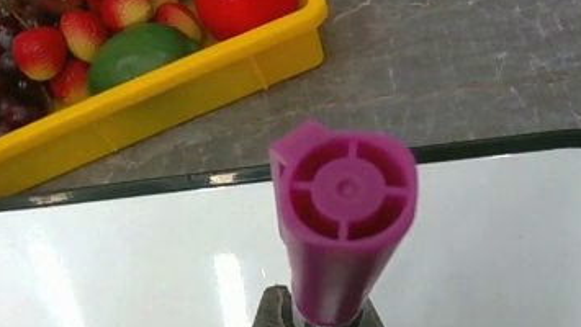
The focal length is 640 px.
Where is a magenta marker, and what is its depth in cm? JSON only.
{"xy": [344, 185], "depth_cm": 6.2}
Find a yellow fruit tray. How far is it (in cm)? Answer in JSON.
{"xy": [228, 71], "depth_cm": 45.7}
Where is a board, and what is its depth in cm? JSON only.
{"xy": [94, 304], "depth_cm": 23.6}
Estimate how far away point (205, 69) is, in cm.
43.9
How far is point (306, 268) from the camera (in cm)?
7.4
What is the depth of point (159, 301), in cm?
23.0
